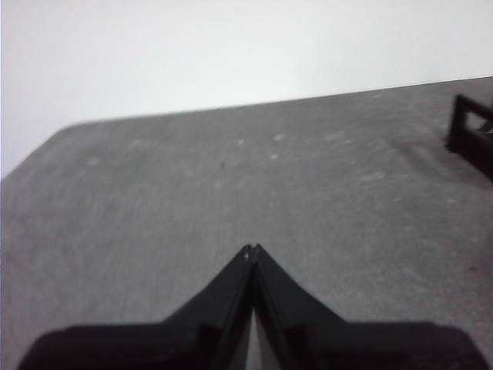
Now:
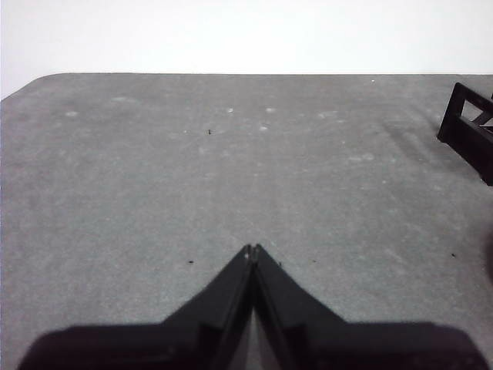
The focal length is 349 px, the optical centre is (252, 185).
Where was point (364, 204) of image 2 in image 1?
[379, 224]
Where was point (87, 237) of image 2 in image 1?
[117, 280]
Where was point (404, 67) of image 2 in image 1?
[408, 80]
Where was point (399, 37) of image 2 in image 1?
[398, 52]
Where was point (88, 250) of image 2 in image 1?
[120, 293]
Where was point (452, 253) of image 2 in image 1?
[471, 267]
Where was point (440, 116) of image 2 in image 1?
[447, 126]
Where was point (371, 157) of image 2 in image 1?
[382, 175]
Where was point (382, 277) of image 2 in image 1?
[402, 297]
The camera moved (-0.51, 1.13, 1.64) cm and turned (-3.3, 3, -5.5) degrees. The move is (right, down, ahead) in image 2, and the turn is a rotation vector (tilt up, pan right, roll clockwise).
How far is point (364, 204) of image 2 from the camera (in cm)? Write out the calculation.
Match in image 1: (379, 224)
Lens distortion: small
Corrected for the turn = (379, 224) rotated by (3.3, -3, 5.5) degrees = (355, 214)
Parallax in y = 214 − 204 = 10 px
Pixels from centre = 214 − 185 = 29 px
Depth = (focal length × move down − pixels from centre × move ahead) / parallax = (349 × 1.13 − 29 × 1.64) / 10 = (394.37 − 47.56) / 10 = 346.81 / 10 = 34.7 cm
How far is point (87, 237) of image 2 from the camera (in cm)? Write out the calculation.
Match in image 1: (117, 280)
Lens distortion: small
Corrected for the turn = (117, 280) rotated by (3.3, -3, 5.5) degrees = (90, 246)
Parallax in y = 246 − 237 = 9 px, too small to triangulate
Depth ≈ 30.7 cm
